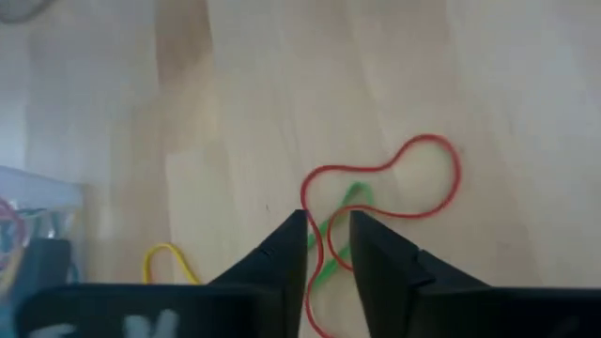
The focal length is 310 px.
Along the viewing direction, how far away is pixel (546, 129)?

About 13.3 centimetres from the camera.

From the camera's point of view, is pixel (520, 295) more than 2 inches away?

no

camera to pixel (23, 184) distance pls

Looks like 24.6 centimetres.

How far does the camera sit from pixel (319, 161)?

Roughly 16.5 centimetres.

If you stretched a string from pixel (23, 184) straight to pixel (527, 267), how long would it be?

Looks like 34.4 centimetres.

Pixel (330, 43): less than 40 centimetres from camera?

yes

